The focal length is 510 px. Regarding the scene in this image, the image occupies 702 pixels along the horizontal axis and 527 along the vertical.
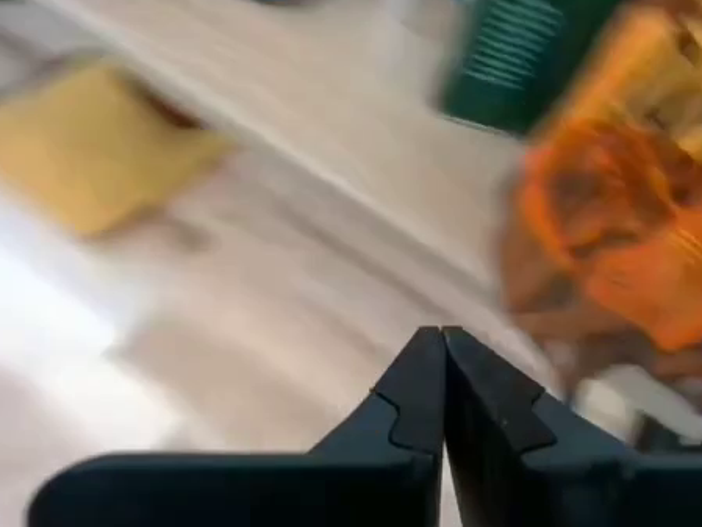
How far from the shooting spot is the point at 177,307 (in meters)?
0.297

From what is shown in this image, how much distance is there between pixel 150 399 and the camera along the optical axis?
10.70 inches

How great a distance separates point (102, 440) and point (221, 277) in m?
0.103

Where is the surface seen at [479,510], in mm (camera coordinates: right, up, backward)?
(20, -38, -76)

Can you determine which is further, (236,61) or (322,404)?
(322,404)

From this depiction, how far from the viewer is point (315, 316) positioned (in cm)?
30.6

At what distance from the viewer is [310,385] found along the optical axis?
0.939 ft

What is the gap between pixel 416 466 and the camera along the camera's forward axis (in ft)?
0.114

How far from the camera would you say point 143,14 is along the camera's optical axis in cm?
19.3

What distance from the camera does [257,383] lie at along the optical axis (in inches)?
11.12

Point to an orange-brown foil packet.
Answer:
(684,199)

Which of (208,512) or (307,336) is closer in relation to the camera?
(208,512)

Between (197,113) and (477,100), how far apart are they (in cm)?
10.2

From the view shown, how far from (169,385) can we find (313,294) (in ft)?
0.304

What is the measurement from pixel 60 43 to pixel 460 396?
40.9 cm

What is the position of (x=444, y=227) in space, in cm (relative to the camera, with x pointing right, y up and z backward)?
(3.2, 1.2, -16.8)

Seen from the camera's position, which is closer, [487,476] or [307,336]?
[487,476]

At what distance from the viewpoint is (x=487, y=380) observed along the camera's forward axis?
2.91 inches
